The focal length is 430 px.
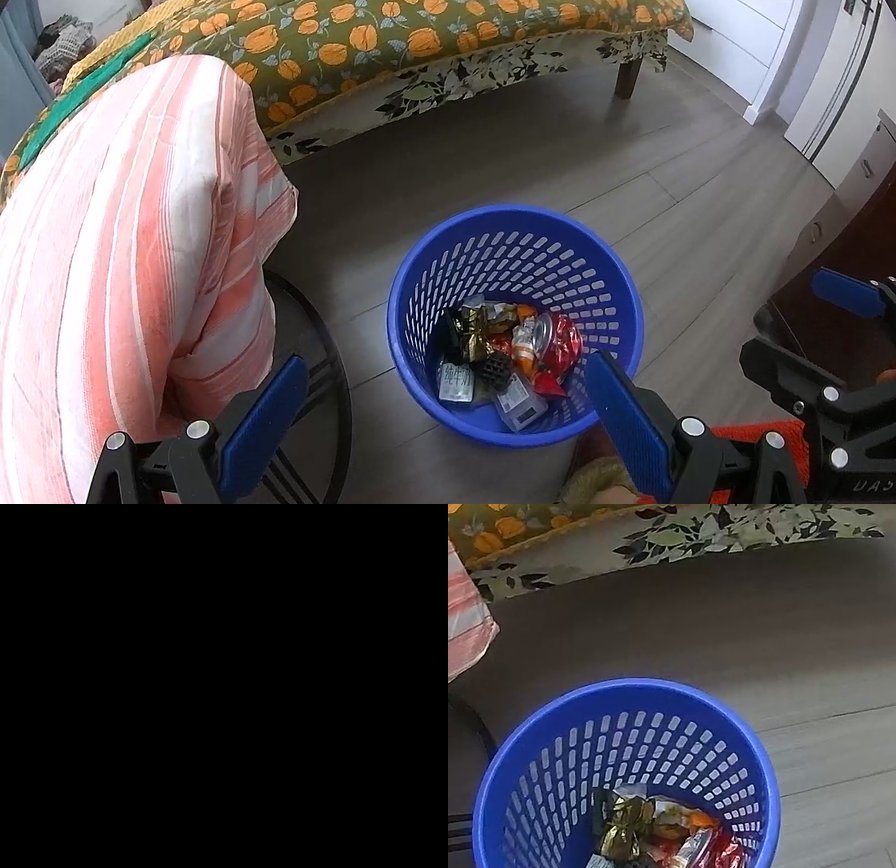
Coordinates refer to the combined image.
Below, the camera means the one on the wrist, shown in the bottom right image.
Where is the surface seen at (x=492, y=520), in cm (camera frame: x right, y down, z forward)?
(-23.5, -22.8, 50.9)

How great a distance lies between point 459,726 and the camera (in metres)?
0.721

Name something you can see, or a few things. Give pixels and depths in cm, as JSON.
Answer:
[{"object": "blue basket", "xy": [527, 785], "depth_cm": 39.6}]

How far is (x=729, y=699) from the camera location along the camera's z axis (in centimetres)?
70.1

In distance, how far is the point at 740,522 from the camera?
2.172 feet

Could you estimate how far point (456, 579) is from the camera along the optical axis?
499 mm

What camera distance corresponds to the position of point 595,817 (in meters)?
0.498

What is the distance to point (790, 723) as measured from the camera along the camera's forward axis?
0.659m

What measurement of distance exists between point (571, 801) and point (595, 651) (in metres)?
0.390

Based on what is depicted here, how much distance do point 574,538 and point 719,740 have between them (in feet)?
1.379

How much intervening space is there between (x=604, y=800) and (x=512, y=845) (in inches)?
5.68

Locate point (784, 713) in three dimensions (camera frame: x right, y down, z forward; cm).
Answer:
(18.0, 4.1, 67.4)

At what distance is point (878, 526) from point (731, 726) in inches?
22.42

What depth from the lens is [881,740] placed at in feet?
2.042

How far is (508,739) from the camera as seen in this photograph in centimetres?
37.0

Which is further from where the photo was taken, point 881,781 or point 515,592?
point 515,592

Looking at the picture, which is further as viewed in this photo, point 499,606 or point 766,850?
point 499,606

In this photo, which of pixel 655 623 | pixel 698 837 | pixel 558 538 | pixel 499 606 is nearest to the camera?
pixel 698 837
